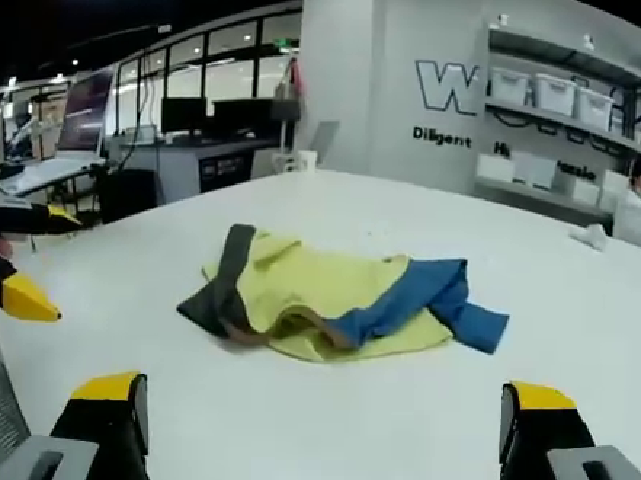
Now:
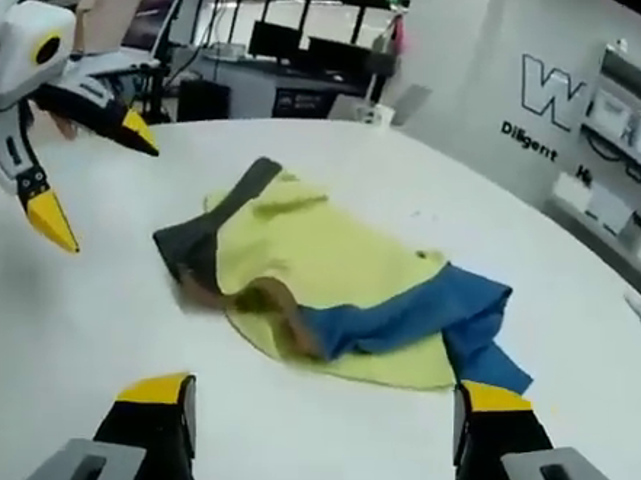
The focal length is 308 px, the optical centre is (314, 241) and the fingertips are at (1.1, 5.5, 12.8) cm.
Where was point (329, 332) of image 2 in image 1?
[352, 329]
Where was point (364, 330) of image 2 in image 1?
[372, 322]
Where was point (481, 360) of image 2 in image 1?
[463, 315]
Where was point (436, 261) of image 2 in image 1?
[401, 261]
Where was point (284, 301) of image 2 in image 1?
[313, 318]
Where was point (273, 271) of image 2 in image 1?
[294, 301]
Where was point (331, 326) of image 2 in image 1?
[350, 325]
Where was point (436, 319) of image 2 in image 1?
[419, 299]
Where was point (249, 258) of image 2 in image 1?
[265, 301]
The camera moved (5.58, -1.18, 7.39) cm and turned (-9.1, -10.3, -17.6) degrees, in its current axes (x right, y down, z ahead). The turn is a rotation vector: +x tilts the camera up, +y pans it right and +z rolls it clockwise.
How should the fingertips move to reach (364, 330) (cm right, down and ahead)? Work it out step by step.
Same point in image 1: (372, 322)
Lens distortion: small
With the camera's turn undone = (372, 322) rotated by (9.1, 10.3, 17.6) degrees = (407, 297)
Parallax in x = 407 - 364 = 43 px
Pixels from centre = 407 - 314 = 93 px
Depth = (focal length * move right - pixels from centre * move ahead) / parallax = (308 * 5.58 - 93 * 7.39) / 43 = (1718.64 - 687.27) / 43 = 1031.37 / 43 = 24.0 cm
Right of the camera ~ 4.0 cm
Down from the camera ~ 7.3 cm
Offset = (right, down, depth) - fingertips = (4.0, 7.3, 24.0) - (1.1, 5.5, 12.8) = (2.9, 1.8, 11.2) cm
Would the fingertips close on that exact spot? no
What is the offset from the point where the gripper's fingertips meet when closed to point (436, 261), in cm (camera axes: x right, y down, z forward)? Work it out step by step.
Same point in image 1: (401, 261)
Lens distortion: too large to triangulate
Depth by eye ~ 33.7 cm
Right of the camera ~ 14.1 cm
Down from the camera ~ 2.3 cm
Offset = (right, down, depth) - fingertips = (14.1, 2.3, 33.7) - (1.1, 5.5, 12.8) = (13.0, -3.2, 20.9) cm
Would the fingertips close on that exact spot? no
